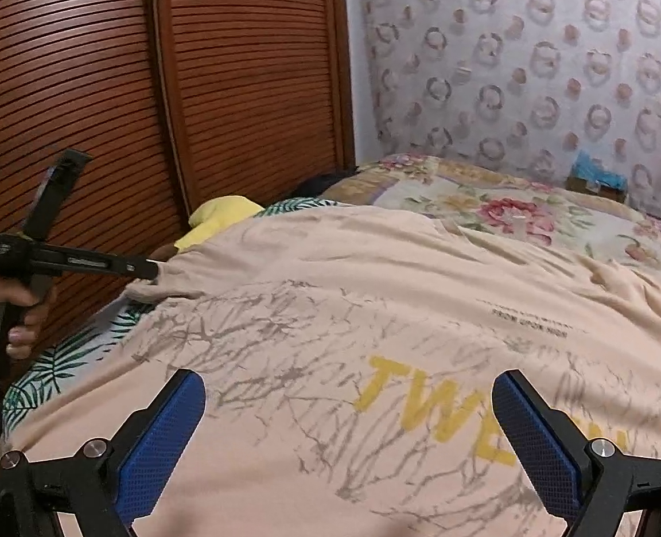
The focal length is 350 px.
1. Which of pixel <484, 144> and the floral quilt at <512, 214> is at the greater distance from the camera?
Pixel <484, 144>.
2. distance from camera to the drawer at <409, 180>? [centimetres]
Not in this picture.
3. Is pixel <555, 341> nearer to the camera than pixel <204, 23>, or the other way round?
Pixel <555, 341>.
